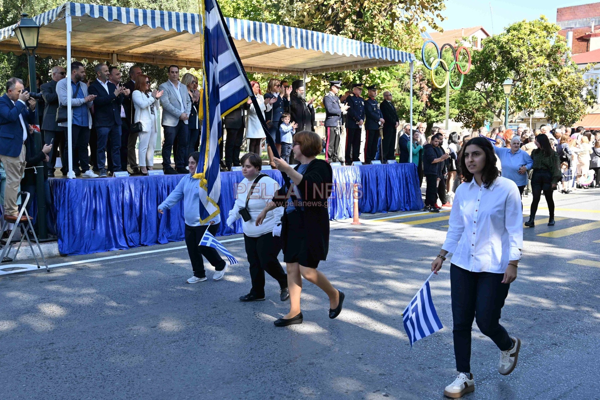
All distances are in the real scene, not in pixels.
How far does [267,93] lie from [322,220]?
804 centimetres

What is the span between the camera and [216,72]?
15.5ft

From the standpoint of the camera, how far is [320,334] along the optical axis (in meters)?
4.98

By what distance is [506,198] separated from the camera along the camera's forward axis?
12.2 ft

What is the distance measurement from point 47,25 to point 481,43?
35414mm

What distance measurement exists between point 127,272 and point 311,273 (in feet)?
11.5

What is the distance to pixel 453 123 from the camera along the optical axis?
53250 mm

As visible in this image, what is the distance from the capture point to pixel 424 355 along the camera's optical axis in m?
4.50

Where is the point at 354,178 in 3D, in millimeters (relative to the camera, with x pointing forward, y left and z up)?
(12648, -1236, 496)

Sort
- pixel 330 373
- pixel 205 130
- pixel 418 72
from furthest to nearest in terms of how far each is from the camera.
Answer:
pixel 418 72
pixel 205 130
pixel 330 373

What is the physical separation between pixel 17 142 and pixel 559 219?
10.6 metres

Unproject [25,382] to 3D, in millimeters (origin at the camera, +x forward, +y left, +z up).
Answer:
(4016, 1992, -1323)

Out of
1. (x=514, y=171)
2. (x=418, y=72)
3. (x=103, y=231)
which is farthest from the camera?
(x=418, y=72)

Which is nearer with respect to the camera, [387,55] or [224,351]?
[224,351]

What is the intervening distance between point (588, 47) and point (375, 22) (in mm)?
56932

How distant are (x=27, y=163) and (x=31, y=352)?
15.3 feet

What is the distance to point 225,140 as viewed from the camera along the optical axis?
12258 millimetres

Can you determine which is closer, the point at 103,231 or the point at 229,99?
the point at 229,99

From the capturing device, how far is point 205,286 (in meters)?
6.64

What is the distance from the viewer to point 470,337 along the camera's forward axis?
3.81 m

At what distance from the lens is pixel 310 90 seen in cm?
2083

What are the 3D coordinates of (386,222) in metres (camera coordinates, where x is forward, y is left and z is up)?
(11.65, -1.82, -0.48)

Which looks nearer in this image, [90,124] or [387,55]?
[90,124]
